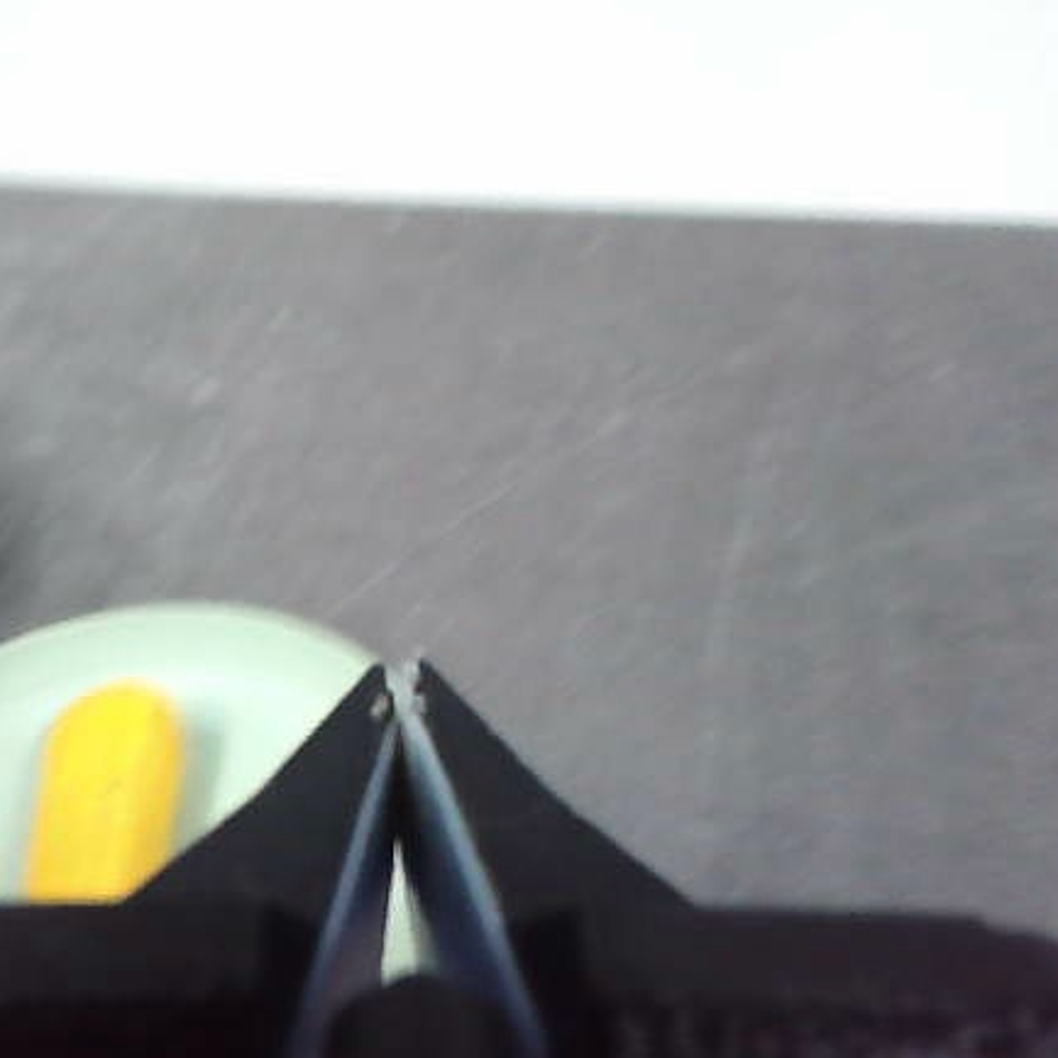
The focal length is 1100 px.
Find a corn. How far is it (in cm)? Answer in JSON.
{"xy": [106, 788], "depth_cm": 31.3}
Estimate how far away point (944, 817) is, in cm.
34.6
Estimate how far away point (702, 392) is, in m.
0.56
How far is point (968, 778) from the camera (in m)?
0.36
